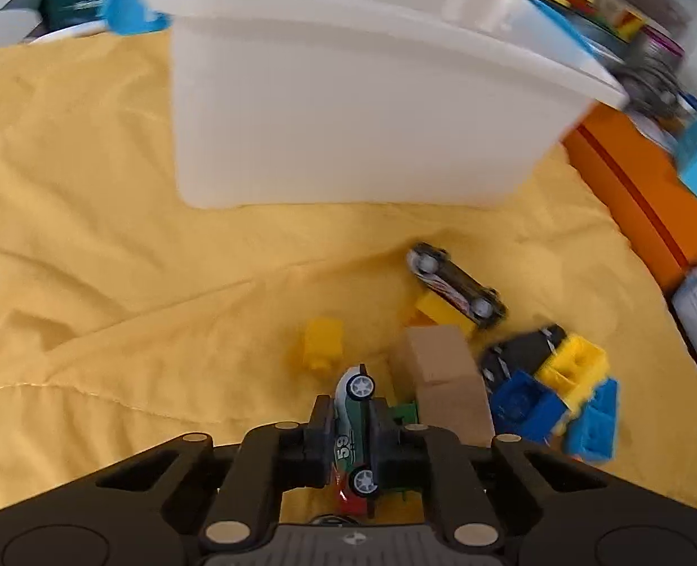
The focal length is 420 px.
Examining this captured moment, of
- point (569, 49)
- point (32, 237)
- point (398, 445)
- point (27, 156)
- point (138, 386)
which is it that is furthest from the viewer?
point (569, 49)

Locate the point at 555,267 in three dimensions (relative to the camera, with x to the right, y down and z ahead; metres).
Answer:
(0.145, -0.012, 0.270)

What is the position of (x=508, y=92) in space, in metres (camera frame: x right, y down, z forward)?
(0.084, -0.102, 0.196)

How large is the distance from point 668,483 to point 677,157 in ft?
0.933

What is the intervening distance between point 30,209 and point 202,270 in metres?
0.115

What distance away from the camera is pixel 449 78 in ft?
0.596

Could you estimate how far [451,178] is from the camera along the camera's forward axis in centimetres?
26.0

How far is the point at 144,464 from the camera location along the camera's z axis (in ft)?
0.258

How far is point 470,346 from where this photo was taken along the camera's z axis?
0.217 metres

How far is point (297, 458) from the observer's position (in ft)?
0.316

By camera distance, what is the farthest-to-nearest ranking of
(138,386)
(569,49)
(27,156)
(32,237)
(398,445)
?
(569,49)
(27,156)
(32,237)
(138,386)
(398,445)

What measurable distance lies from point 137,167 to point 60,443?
0.541 feet

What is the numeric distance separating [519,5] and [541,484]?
34.2 cm

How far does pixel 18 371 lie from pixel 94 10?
1.398 ft

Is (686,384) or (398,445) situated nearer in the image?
(398,445)

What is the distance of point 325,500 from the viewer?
15.0 centimetres

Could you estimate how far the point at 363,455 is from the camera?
13.4 cm

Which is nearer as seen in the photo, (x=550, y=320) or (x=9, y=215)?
(x=9, y=215)

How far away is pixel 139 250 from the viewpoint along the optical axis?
0.651 ft

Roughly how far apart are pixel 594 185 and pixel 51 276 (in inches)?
18.04

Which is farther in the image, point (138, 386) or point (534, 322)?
point (534, 322)

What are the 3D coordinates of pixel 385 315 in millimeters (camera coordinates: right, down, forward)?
(19, 17, 213)

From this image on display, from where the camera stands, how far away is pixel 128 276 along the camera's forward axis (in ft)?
0.615
